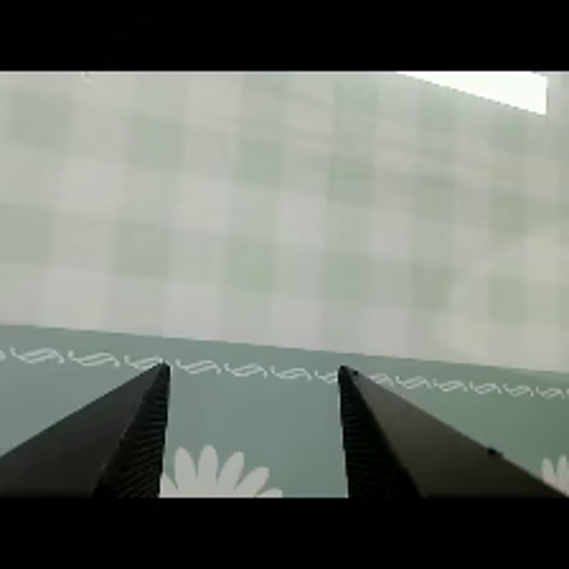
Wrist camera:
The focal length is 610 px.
Work out how far the surface at (318, 400) is from the camera's viewpoint. In inches, please.
Answer:
Depth: 17 in.
Is the surface at (316, 425) more than 20 in from where the picture was taken? Reply YES or NO.
Answer:
NO
Which is the closer of the two, the surface at (534, 133) or the surface at (349, 306)?
Answer:
The surface at (349, 306), it seems.
Tell me the distance between the camera and the surface at (389, 204). In inches, please.
Answer:
That's 19 in.
Can you measure the surface at (534, 133) to the surface at (382, 321), in inches?
Answer:
Around 10 in.
Measure the straight-line distance from the surface at (59, 267) to the surface at (389, 204). In inches, please.
Answer:
It comes to 10 in.
camera to the surface at (382, 321) longer than camera to the surface at (59, 267)? Reply YES or NO.
Answer:
YES
